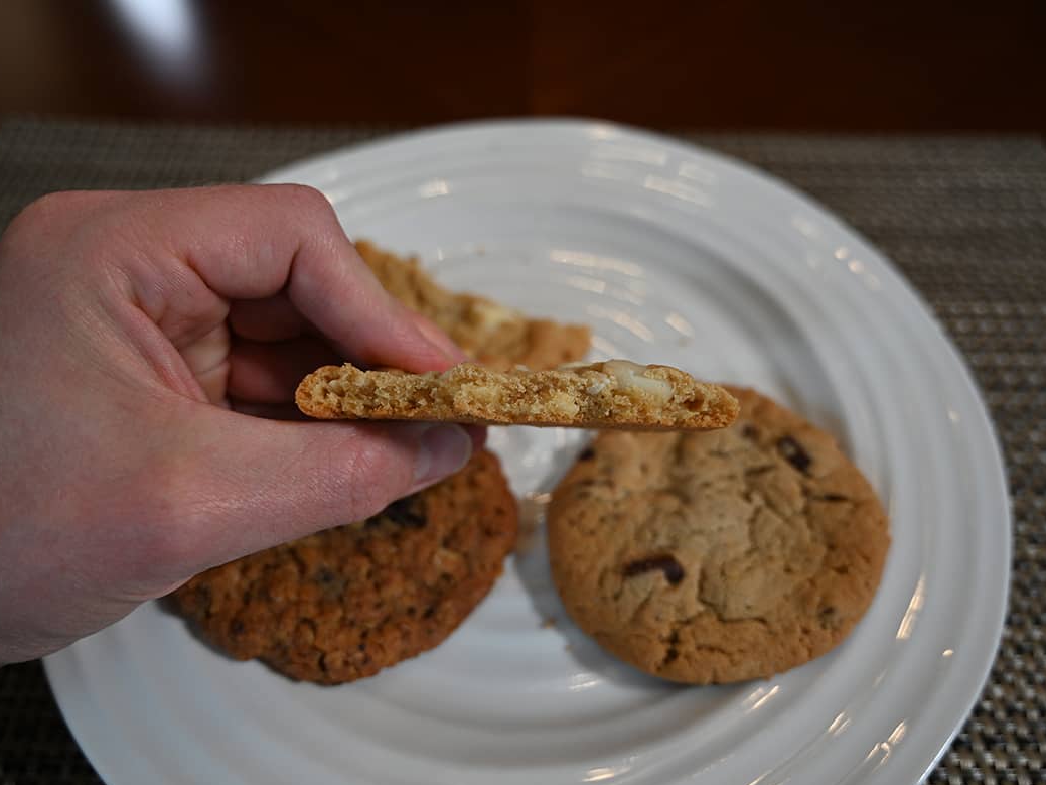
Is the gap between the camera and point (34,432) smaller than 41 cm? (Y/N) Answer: Y
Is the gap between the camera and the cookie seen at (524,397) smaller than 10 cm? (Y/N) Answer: N
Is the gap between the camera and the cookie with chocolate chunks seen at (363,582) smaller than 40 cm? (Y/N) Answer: Y
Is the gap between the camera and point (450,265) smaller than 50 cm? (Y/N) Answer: Y
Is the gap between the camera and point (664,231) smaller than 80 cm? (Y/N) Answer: Y
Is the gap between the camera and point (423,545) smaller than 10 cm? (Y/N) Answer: N
